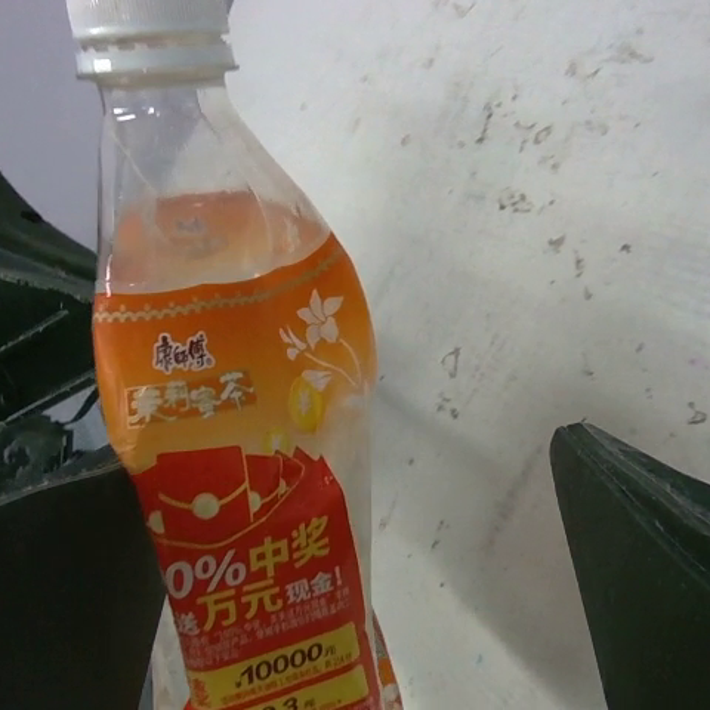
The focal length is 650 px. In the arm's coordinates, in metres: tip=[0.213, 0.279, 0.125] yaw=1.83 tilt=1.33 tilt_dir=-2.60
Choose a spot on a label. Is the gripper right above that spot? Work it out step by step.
Label: at (235, 361)
Where the gripper would land: (633, 479)
Offset right in the picture ≈ 0.027 m, ignoring height (the point only appears left of the landing spot because of the viewpoint)
Offset up in the picture ≈ 0.000 m
Picture right, in the arm's axes = (cos(yaw), sin(yaw)) = (cos(1.83), sin(1.83)) = (-0.256, 0.967)
Picture up, in the arm's axes = (-sin(yaw), cos(yaw)) = (-0.967, -0.256)
Move = offset right * picture right + offset up * picture up = 0.027 * (-0.256, 0.967) + 0.000 * (-0.967, -0.256) = (-0.007, 0.026) m
Target = tip + move = (0.213, 0.279) + (-0.007, 0.026) = (0.206, 0.305) m
Length of the move = sqrt((-0.007)^2 + 0.026^2) = 0.027 m
Lined up (within 0.02 m)? 0.027 >= 0.02, so no
